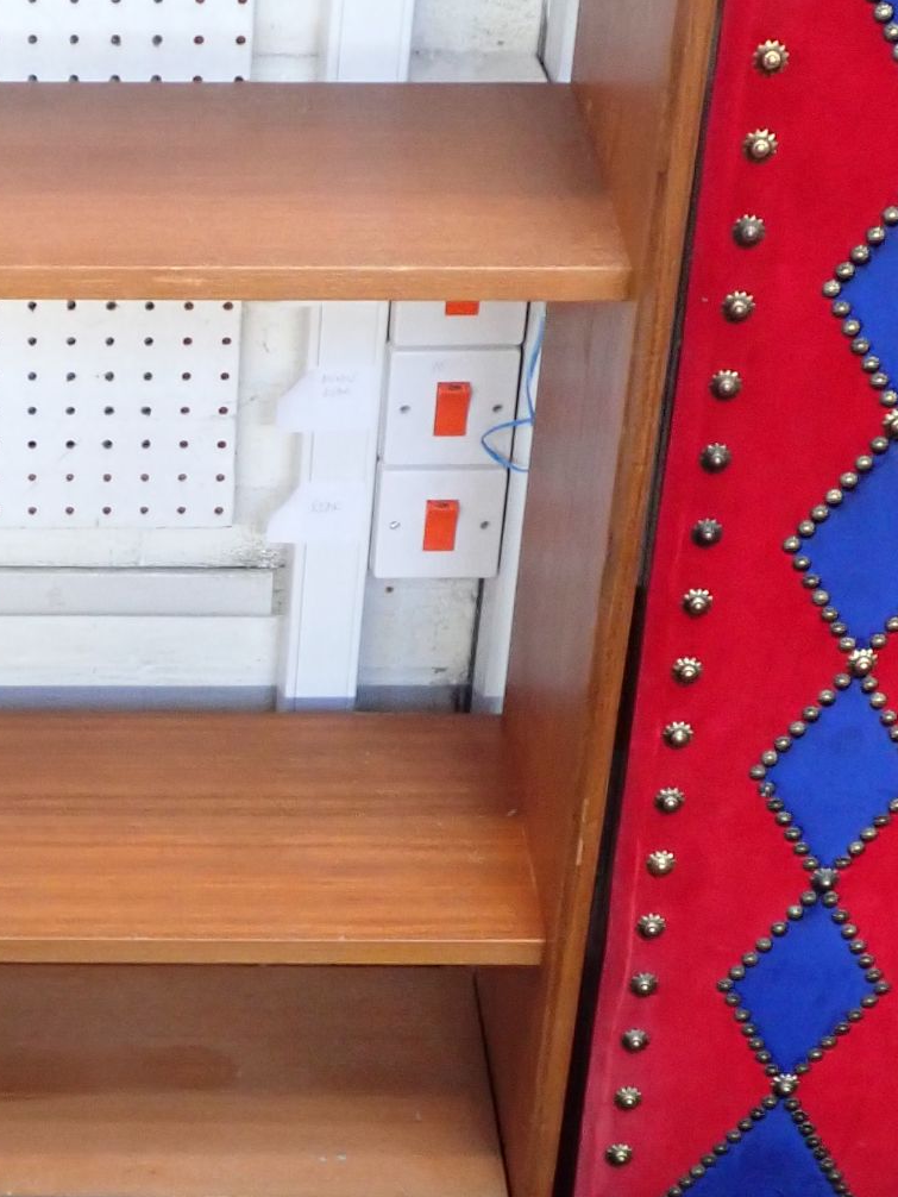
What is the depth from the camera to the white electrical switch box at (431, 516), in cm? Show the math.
Edge pixels: (373, 523), (502, 523)
Real size parallel to the image plane ≈ 10.8 cm
Size in the image = 502 − 373 = 129 px
Focal length ≈ 2530 px
Depth = focal length × real size / size in the image = 2530 × 10.8 / 129 = 211.8 cm
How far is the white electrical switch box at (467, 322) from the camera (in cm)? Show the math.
Edge pixels: (390, 324), (527, 322)
Real size parallel to the image plane ≈ 11.0 cm
Size in the image = √((527 − 390)² + (324 − 322)²) = 137 px
Depth = focal length × real size / size in the image = 2530 × 11.0 / 137 = 203.1 cm
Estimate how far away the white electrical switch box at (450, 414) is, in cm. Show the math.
Edge pixels: (384, 407), (515, 407)
Real size parallel to the image plane ≈ 10.8 cm
Size in the image = 515 − 384 = 131 px
Depth = focal length × real size / size in the image = 2530 × 10.8 / 131 = 208.6 cm
